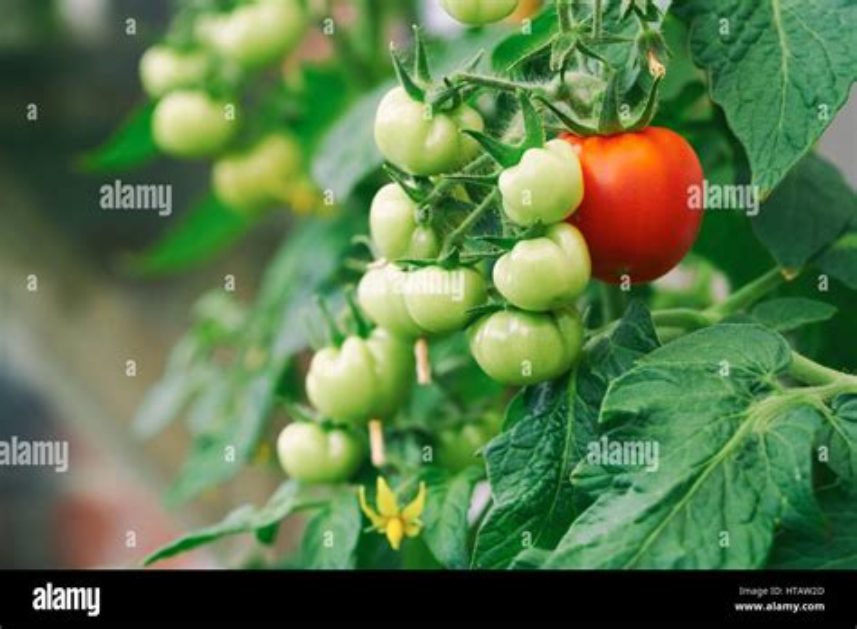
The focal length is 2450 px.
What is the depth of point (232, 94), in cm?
110.8
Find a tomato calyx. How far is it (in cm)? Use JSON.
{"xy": [612, 111], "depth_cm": 75.9}
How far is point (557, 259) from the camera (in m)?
0.741
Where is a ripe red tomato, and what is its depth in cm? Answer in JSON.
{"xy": [637, 203], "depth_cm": 75.9}
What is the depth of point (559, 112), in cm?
75.7
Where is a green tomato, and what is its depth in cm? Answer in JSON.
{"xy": [423, 134], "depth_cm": 75.8}
